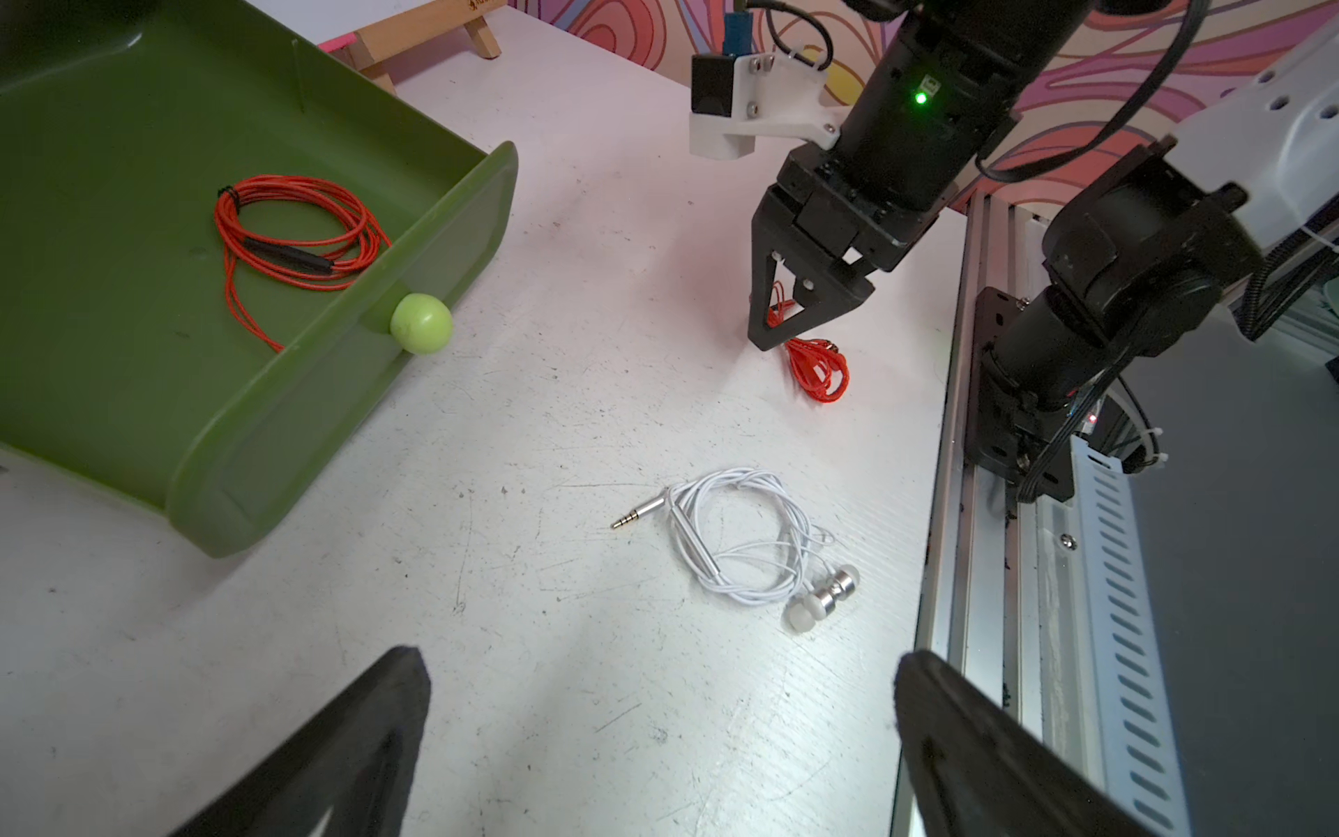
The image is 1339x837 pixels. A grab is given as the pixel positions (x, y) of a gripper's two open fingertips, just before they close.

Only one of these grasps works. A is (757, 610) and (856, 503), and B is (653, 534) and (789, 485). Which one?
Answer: B

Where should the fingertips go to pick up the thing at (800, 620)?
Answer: [[686, 602], [802, 497]]

